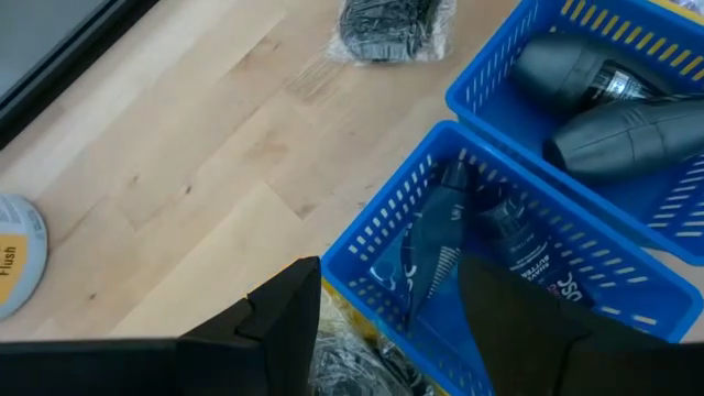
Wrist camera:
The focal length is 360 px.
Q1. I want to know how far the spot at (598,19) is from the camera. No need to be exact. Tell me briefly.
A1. I'd say 0.21 m.

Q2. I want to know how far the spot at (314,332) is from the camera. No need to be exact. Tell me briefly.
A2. I'd say 0.09 m.

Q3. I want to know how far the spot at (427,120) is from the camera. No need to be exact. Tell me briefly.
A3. I'd say 0.26 m.

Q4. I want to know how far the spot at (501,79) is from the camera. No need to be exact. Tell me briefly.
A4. I'd say 0.24 m.

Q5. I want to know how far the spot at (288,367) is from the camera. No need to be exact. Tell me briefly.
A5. I'd say 0.07 m.

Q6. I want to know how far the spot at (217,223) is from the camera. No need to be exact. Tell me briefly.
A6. I'd say 0.27 m.

